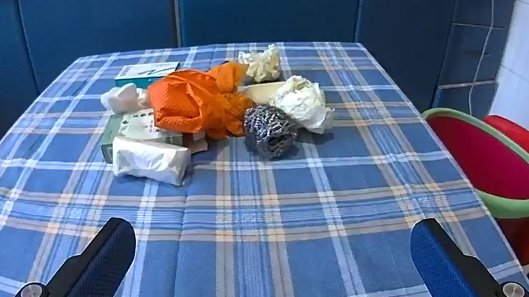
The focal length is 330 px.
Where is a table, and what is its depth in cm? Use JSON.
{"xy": [262, 294], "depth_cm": 20.1}
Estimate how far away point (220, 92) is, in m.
0.342
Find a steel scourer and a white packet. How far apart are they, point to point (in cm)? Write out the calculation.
Steel scourer: at (270, 130), depth ≈ 30.3 cm
White packet: at (151, 162), depth ≈ 27.6 cm
Difference across the image ≈ 11.0 cm
Depth difference = 30.3 − 27.6 = 2.7 cm
Straight-line distance = √(difference across the image² + depth difference²) = √(11.0² + 2.7²) = 11.3 cm
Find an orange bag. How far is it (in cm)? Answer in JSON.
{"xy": [198, 102], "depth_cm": 28.6}
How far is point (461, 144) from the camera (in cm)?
53.5
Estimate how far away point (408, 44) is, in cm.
94.5
